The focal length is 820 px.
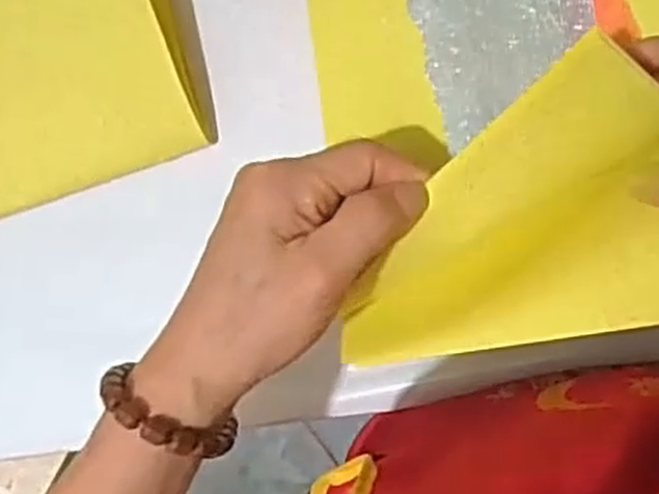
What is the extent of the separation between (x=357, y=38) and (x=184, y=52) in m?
0.154

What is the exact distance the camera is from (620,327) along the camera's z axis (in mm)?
325

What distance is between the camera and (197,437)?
299 millimetres

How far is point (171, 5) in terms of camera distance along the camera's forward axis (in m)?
0.491

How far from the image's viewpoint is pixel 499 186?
30.3 centimetres

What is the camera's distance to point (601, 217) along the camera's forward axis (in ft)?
1.064

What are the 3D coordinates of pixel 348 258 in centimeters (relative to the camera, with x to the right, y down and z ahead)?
(0.7, 0.4, 28.7)

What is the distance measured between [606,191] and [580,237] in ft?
0.072

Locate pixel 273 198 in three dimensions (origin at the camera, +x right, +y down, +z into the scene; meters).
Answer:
(-0.018, -0.017, 0.288)

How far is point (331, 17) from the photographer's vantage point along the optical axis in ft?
1.203

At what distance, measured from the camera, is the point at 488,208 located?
31.0 cm

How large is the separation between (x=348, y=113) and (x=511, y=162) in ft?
0.304

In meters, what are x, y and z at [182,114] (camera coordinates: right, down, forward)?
(-0.077, -0.073, 0.468)

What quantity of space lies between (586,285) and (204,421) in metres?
0.155

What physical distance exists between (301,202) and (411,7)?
0.121 m

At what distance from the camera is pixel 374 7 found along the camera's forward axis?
36.2 cm

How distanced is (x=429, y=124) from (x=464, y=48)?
0.125 ft

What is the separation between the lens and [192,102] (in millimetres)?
477
